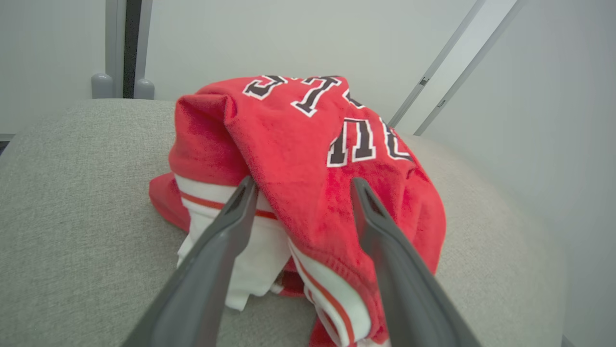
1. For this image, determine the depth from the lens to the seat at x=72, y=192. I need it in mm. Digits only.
173
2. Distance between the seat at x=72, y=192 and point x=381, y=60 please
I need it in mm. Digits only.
916
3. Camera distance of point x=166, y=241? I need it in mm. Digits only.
166
